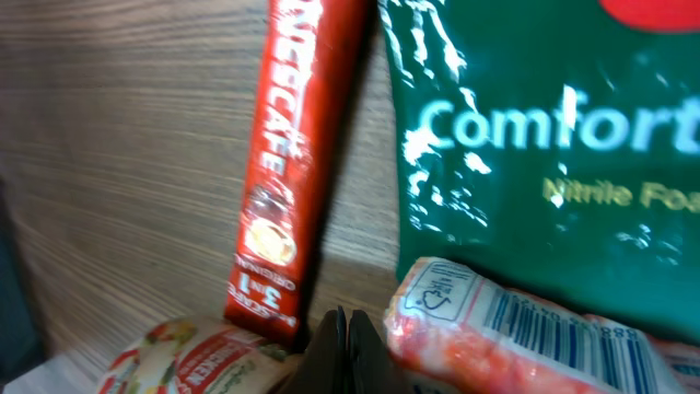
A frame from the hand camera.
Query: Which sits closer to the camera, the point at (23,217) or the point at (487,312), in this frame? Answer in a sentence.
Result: In this photo, of the point at (23,217) and the point at (487,312), the one closer to the camera is the point at (487,312).
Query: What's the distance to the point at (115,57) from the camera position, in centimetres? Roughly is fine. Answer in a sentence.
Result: In camera coordinates, the point at (115,57) has a depth of 15 cm.
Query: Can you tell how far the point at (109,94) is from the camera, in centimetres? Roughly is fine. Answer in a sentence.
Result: Looking through the camera, the point at (109,94) is about 16 cm away.
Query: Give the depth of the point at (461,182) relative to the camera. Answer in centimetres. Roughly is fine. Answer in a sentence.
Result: The distance between the lens and the point at (461,182) is 8 cm.
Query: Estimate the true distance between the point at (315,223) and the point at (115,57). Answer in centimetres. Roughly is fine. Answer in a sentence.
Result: In the real scene, the point at (315,223) and the point at (115,57) are separated by 12 cm, point to point.
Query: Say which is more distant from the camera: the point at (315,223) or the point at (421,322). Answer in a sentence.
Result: In this photo, of the point at (315,223) and the point at (421,322), the more distant one is the point at (315,223).
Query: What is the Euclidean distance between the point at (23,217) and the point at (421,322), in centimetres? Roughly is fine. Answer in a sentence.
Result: The segment joining the point at (23,217) and the point at (421,322) has a length of 30 cm.
